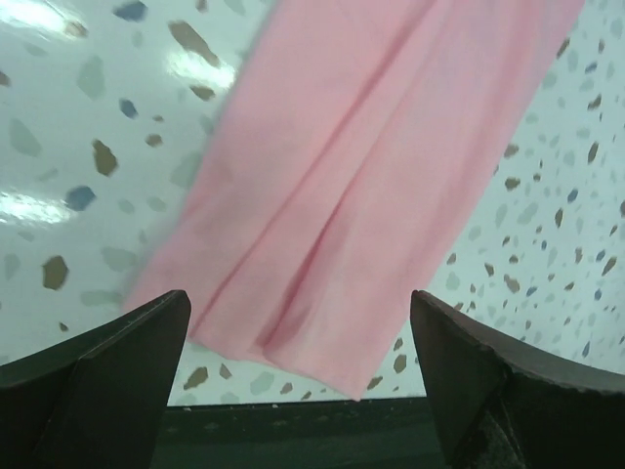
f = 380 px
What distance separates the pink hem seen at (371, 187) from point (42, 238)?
Around 20.9 centimeters.

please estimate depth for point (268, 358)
Approximately 27.7 centimeters.

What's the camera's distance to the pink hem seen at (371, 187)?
Looks like 28.2 centimeters.

